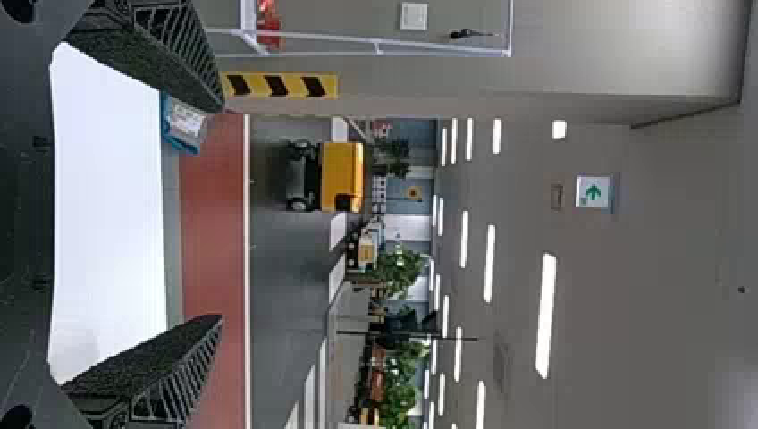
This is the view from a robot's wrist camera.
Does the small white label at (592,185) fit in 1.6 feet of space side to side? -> yes
